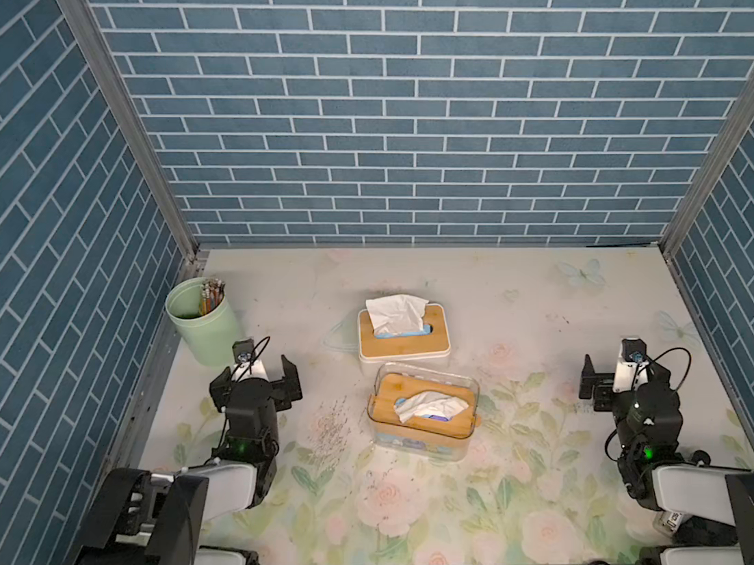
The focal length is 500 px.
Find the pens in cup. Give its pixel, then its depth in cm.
(211, 293), 90.6 cm
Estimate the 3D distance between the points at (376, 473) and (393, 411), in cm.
11.5
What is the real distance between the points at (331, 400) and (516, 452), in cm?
36.0
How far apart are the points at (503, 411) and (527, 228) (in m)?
0.486
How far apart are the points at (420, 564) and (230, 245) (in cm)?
86.7
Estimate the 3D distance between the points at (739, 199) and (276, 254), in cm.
101.4
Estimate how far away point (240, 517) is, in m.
0.834
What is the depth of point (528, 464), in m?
0.895
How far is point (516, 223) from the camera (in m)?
1.219
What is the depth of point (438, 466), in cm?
89.2
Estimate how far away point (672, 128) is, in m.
1.021
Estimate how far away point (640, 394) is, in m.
0.708
